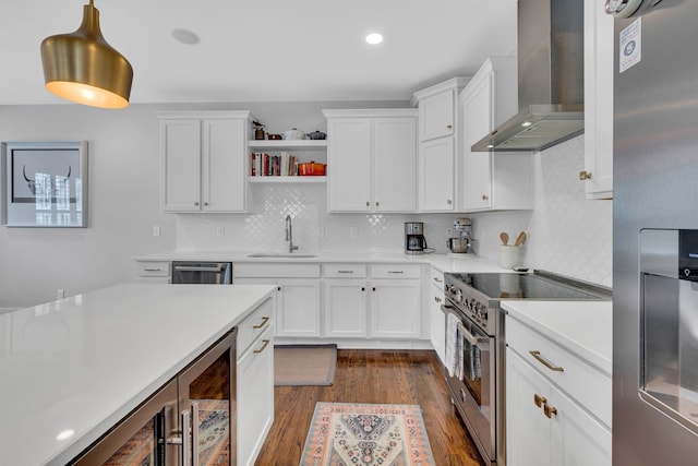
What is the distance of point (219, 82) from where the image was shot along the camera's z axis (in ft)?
11.7

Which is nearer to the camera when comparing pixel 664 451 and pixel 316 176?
pixel 664 451

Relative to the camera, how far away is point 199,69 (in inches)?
130

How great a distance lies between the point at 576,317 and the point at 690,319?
2.60 feet

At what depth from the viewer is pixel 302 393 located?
2.56 m

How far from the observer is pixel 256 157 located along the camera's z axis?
3.83 meters

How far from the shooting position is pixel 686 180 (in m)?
0.56

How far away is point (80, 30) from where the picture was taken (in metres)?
1.29

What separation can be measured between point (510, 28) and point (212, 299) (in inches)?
108

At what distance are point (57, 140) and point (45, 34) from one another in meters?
1.83

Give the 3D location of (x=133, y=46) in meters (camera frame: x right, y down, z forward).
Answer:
(-1.76, -1.52, 2.88)

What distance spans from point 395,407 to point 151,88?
151 inches

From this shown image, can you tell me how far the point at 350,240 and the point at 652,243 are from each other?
3.44 metres

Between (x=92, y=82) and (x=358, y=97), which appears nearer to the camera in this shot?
(x=92, y=82)

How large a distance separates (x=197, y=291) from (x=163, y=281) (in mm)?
2063

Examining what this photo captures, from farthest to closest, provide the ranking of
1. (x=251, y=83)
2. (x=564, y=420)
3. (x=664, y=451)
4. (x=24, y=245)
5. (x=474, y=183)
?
(x=24, y=245) > (x=251, y=83) > (x=474, y=183) > (x=564, y=420) > (x=664, y=451)

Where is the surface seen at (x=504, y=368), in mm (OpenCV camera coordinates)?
(684, 595, 1553)

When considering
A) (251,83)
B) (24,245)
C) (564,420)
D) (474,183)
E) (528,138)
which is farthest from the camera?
(24,245)

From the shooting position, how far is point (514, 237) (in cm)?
289

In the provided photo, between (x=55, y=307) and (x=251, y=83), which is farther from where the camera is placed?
(x=251, y=83)

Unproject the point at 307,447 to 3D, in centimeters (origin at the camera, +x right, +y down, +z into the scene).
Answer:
(-23, 118, 194)

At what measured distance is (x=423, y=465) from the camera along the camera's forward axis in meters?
1.79

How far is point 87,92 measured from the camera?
1469 mm
